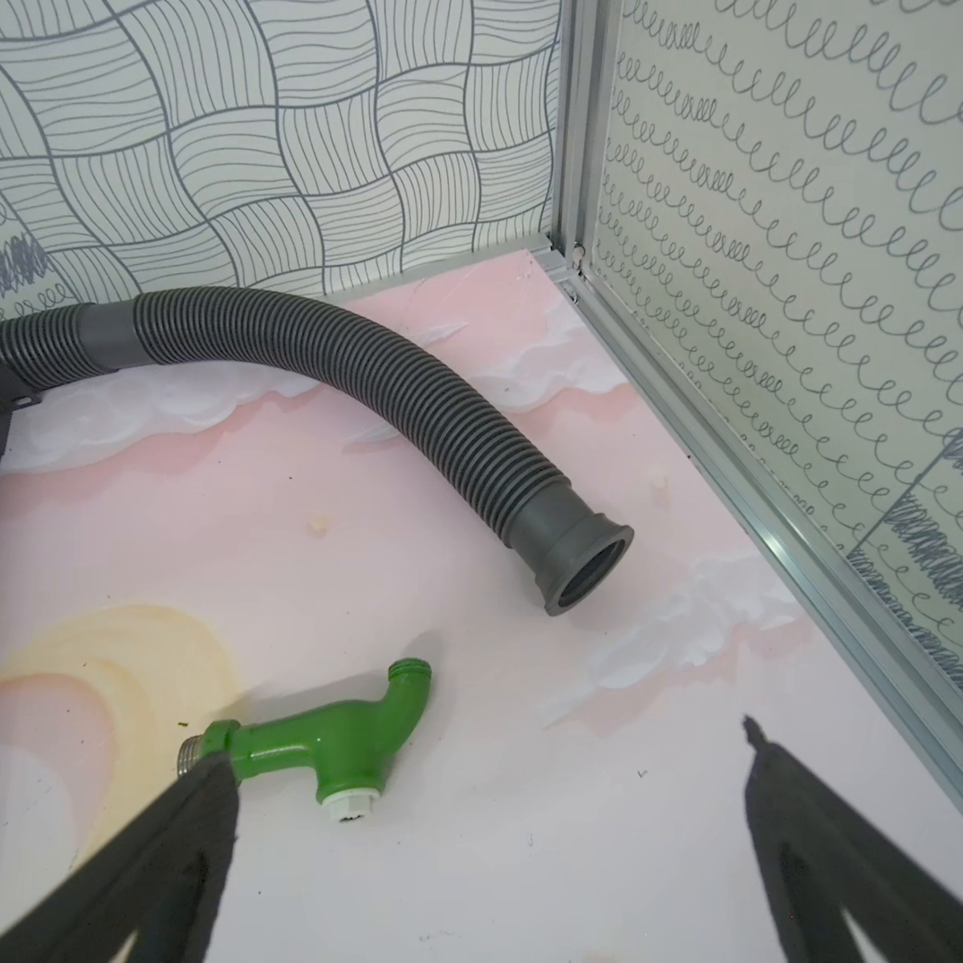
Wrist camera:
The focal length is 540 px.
> Measured only along the gripper's pointing direction, how far away from the fingertips is the corrugated grey hose? Report lengths in m. A rough figure will do.
0.29
> State the distance between the gripper fingertips and the green pipe fitting. Report lengths in m. A rough figure will do.
0.15
> Is the corrugated grey hose right of the gripper or left of it?
left
